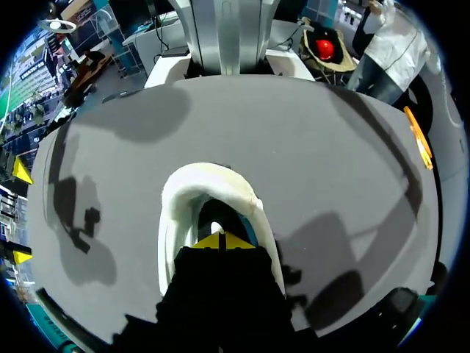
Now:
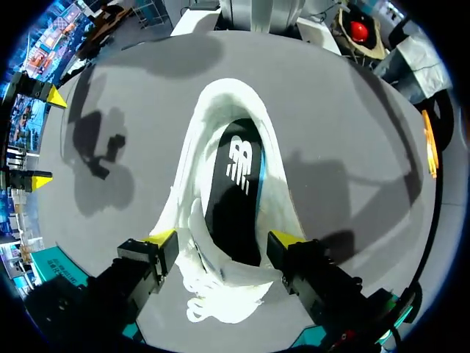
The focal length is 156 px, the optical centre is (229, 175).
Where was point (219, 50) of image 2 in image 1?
[186, 103]
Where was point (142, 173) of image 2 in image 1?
[122, 252]
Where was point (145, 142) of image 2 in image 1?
[119, 219]
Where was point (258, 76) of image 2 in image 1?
[232, 129]
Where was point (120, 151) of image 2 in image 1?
[97, 226]
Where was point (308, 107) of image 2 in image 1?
[294, 153]
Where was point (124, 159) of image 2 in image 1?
[101, 235]
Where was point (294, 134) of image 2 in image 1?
[283, 192]
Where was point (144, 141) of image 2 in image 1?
[118, 218]
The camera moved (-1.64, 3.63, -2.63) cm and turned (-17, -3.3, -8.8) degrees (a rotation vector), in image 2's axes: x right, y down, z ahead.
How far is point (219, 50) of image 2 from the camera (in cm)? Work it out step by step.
In image 1: (186, 103)
Lens distortion: too large to triangulate
Depth ≈ 21.9 cm
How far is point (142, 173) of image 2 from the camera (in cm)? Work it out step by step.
In image 1: (122, 252)
Lens distortion: too large to triangulate
Depth ≈ 21.6 cm
